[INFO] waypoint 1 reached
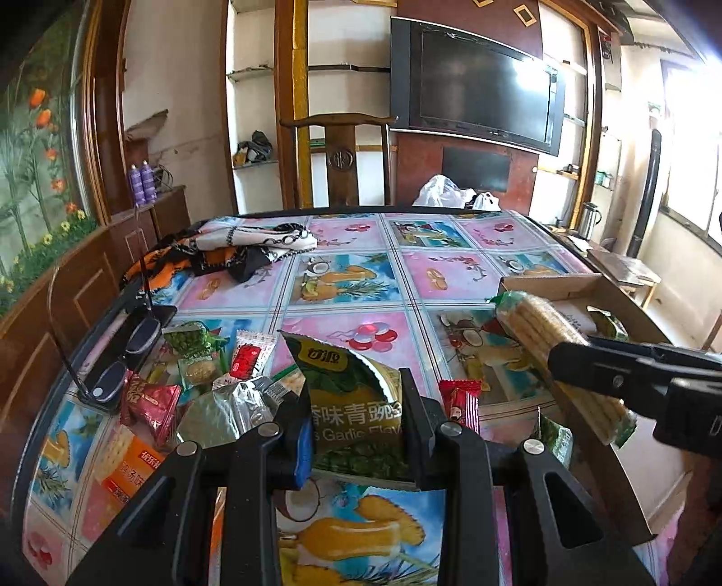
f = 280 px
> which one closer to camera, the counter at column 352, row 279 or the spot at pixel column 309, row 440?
The nearer one is the spot at pixel column 309, row 440.
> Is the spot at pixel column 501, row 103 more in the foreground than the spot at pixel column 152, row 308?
no
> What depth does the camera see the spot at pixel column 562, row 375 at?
Close to 9.7 cm.
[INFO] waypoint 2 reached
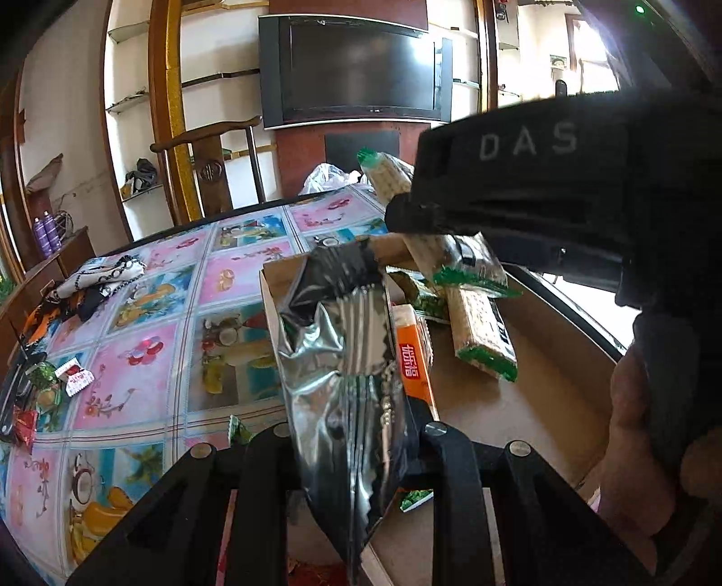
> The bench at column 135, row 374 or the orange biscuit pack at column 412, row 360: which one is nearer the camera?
It's the orange biscuit pack.
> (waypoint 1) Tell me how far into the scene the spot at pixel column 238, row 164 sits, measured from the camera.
About 116.6 cm from the camera.
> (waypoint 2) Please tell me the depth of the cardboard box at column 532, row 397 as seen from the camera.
Close to 16.9 cm.
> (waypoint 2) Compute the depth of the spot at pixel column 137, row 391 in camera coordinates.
About 18.1 cm from the camera.
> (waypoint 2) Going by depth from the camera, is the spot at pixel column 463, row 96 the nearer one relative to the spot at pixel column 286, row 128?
no
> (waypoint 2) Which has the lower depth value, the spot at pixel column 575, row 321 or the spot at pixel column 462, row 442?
Closer: the spot at pixel column 462, row 442
